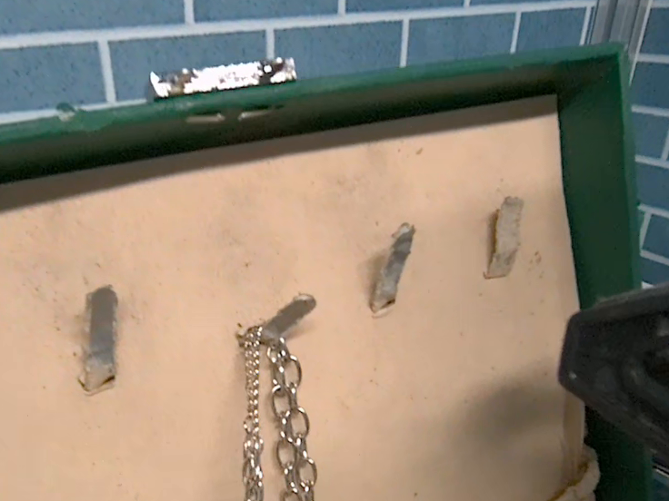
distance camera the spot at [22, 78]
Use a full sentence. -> The distance between the lens and the spot at [22, 78] is 40.7cm.
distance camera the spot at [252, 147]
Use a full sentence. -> The distance between the lens and the spot at [252, 147] is 15.0cm.
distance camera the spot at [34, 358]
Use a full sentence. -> The distance between the lens and the spot at [34, 358] is 11.5cm.
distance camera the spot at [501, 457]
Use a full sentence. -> The distance between the lens and the spot at [501, 457] is 17.9cm.
